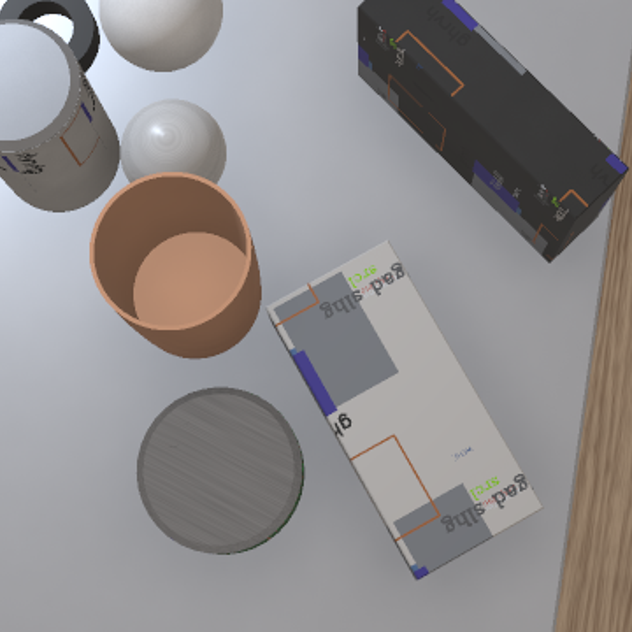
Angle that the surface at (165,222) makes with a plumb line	2 degrees
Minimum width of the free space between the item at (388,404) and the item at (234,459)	2 cm
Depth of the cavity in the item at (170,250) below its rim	10 cm
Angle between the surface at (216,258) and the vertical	90 degrees
